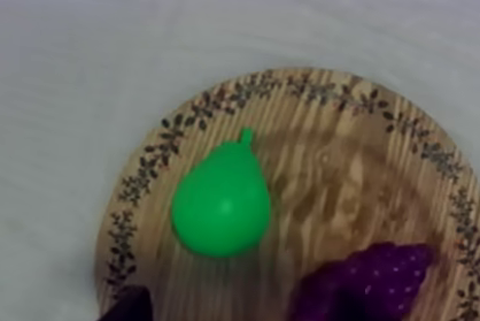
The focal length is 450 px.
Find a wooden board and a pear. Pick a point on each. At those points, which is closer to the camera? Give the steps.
Wooden board: at (371, 181), depth ≈ 34.6 cm
Pear: at (222, 200), depth ≈ 29.4 cm
Compare the depths: 29.4 < 34.6
Answer: pear
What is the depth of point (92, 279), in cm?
36.1
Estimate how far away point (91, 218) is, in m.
0.36
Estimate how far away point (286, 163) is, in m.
0.35
